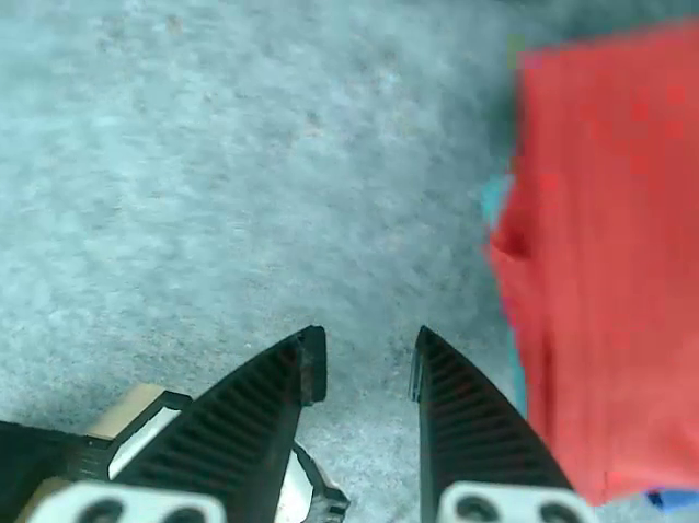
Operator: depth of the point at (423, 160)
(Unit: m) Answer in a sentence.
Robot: The point at (423, 160) lies at roughly 0.180 m from the camera.
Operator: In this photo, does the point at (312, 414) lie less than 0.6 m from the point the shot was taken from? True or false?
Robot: true
